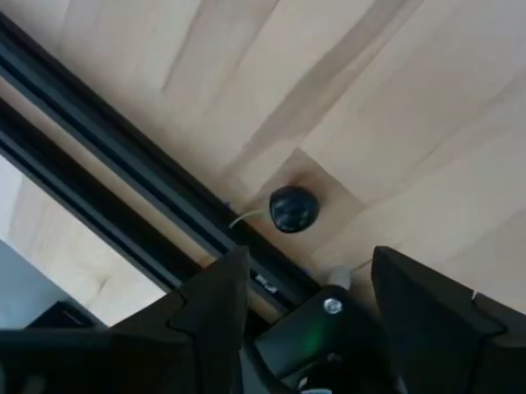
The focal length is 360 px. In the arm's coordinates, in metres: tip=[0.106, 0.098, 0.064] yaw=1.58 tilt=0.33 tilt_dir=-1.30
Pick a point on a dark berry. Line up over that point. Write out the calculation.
Dark berry: at (293, 208)
Where the gripper would land: (334, 190)
Offset right in the image ≈ -0.016 m
Offset up in the image ≈ -0.006 m
Image right, in the arm's axes = (cos(yaw), sin(yaw)) = (cos(1.58), sin(1.58)) = (-0.009, 1.000)
Image up, in the arm's axes = (-sin(yaw), cos(yaw)) = (-1.000, -0.009)
Move = offset right × image right + offset up × image up = -0.016 × (-0.009, 1.000) + (-0.006) × (-1.000, -0.009) = (0.006, -0.016) m
New position = tip + move = (0.106, 0.098) + (0.006, -0.016) = (0.112, 0.082) m
Length of the move = √(0.006² + (-0.016)²) = 0.017 m
Lined up before moving (within 0.02 m)? 0.017 < 0.02, so yes
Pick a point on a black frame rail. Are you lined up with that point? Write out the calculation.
Black frame rail: at (81, 187)
Where the gripper would land: (334, 190)
Offset right in the image ≈ -0.133 m
Offset up in the image ≈ -0.010 m
Image right, in the arm's axes = (cos(yaw), sin(yaw)) = (cos(1.58), sin(1.58)) = (-0.009, 1.000)
Image up, in the arm's axes = (-sin(yaw), cos(yaw)) = (-1.000, -0.009)
Move = offset right × image right + offset up × image up = -0.133 × (-0.009, 1.000) + (-0.010) × (-1.000, -0.009) = (0.011, -0.133) m
New position = tip + move = (0.106, 0.098) + (0.011, -0.133) = (0.117, -0.035) m
Length of the move = √(0.011² + (-0.133)²) = 0.133 m
Lined up (within 0.02 m)? 0.133 ≥ 0.02, so no
